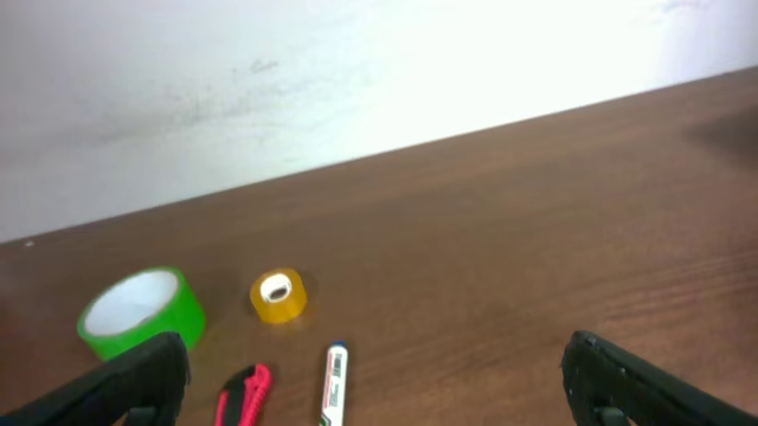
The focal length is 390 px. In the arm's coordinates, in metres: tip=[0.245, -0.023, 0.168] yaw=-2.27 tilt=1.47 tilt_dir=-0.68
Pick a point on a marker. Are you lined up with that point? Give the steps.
Marker: pixel (335, 376)
Where the gripper would land if it went straight down: below the picture
Gap right in the picture ≈ -0.060 m
Gap up in the picture ≈ 0.110 m
Picture right, in the arm's axes = (cos(yaw), sin(yaw)) = (cos(-2.27), sin(-2.27)) = (-0.644, -0.765)
Picture up, in the arm's axes = (-sin(yaw), cos(yaw)) = (0.765, -0.644)
Move = gap right × picture right + gap up × picture up = -0.060 × (-0.644, -0.765) + 0.110 × (0.765, -0.644) = (0.123, -0.025) m
Target = tip + move = (0.245, -0.023) + (0.123, -0.025) = (0.368, -0.048) m
Distance to move = √(0.123² + (-0.025)²) = 0.126 m
Lined up (within 0.02 m)? 0.126 ≥ 0.02, so no
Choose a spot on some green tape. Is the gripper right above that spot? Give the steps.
Green tape: pixel (109, 320)
Where the gripper would land if it went straight down: below the picture
Gap right in the picture ≈ -0.280 m
Gap up in the picture ≈ 0.182 m
Picture right, in the arm's axes = (cos(yaw), sin(yaw)) = (cos(-2.27), sin(-2.27)) = (-0.644, -0.765)
Picture up, in the arm's axes = (-sin(yaw), cos(yaw)) = (0.765, -0.644)
Move = gap right × picture right + gap up × picture up = -0.280 × (-0.644, -0.765) + 0.182 × (0.765, -0.644) = (0.320, 0.097) m
Target = tip + move = (0.245, -0.023) + (0.320, 0.097) = (0.565, 0.074) m
Distance to move = √(0.320² + 0.097²) = 0.334 m
Lined up (within 0.02 m)? 0.334 ≥ 0.02, so no
